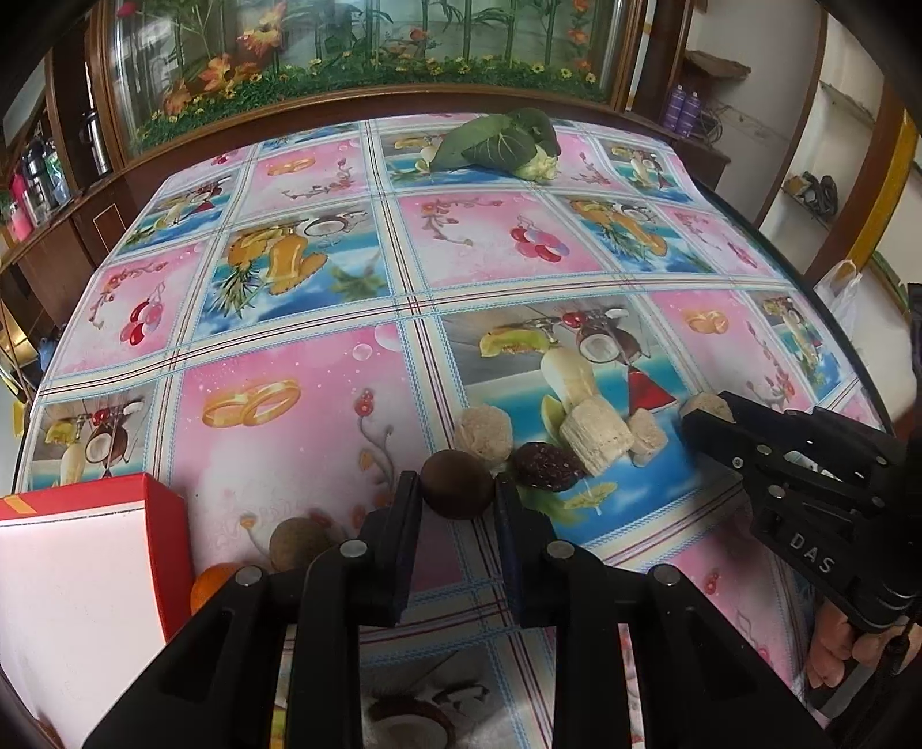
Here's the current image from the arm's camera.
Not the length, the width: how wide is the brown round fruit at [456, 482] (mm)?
Close to 23 mm.
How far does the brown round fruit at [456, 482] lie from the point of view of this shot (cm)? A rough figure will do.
Maybe 11 cm.
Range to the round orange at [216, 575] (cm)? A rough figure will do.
It's about 9 cm away.
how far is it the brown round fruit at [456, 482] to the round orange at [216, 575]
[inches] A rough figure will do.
Best guess: 4 in.
